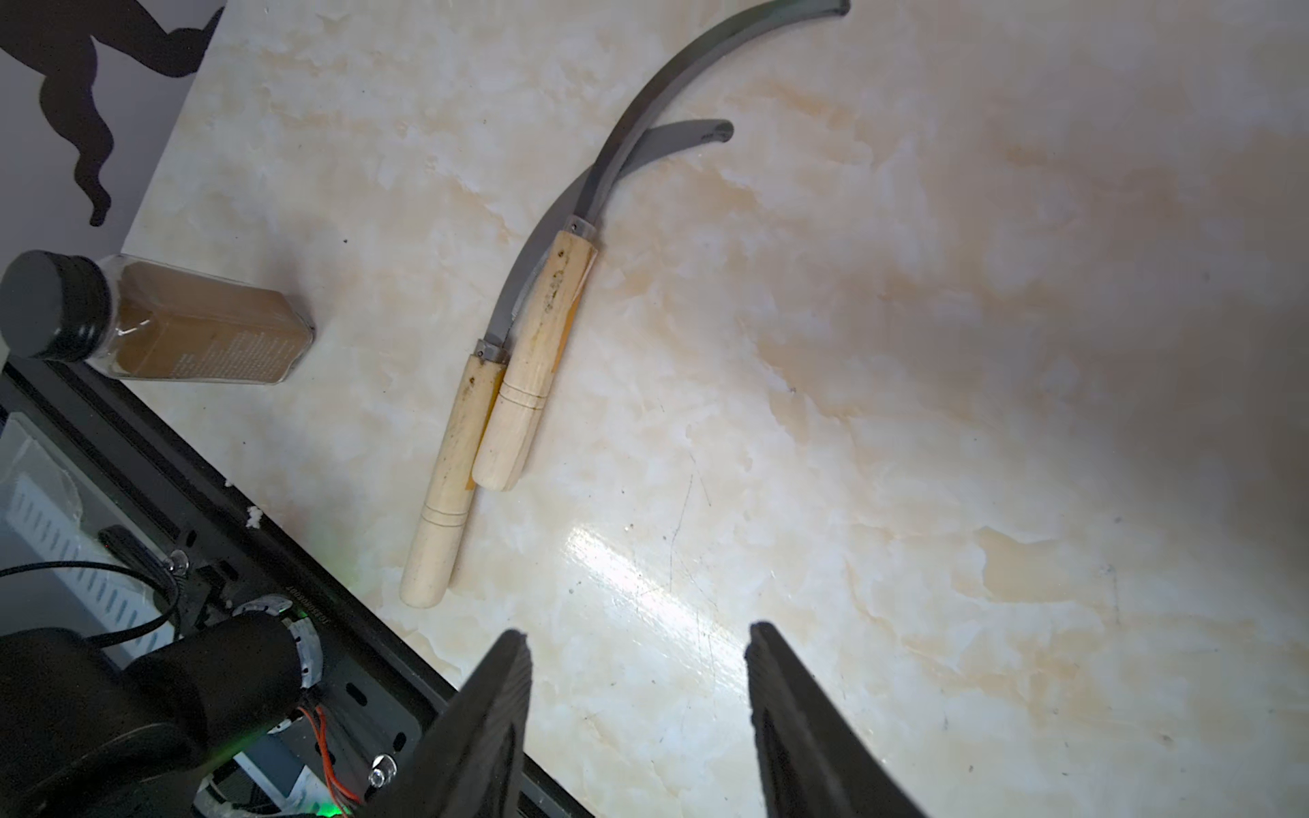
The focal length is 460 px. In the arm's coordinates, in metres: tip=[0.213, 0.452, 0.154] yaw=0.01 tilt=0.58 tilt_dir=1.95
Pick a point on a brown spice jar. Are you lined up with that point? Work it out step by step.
Brown spice jar: pixel (191, 328)
Going straight down, the gripper lands at: (707, 528)
Error right in the image ≈ -0.228 m
Error up in the image ≈ 0.087 m
Image right, in the arm's axes = (cos(yaw), sin(yaw)) = (cos(0.01), sin(0.01)) = (1.000, 0.010)
Image up, in the arm's axes = (-sin(yaw), cos(yaw)) = (-0.010, 1.000)
Move = error right · image right + error up · image up = -0.228 · (1.000, 0.010) + 0.087 · (-0.010, 1.000) = (-0.229, 0.085) m
New position = tip + move = (0.213, 0.452) + (-0.229, 0.085) = (-0.016, 0.537) m
Distance to move = √((-0.229)² + 0.085²) = 0.244 m
Lined up (within 0.02 m)? 0.244 ≥ 0.02, so no
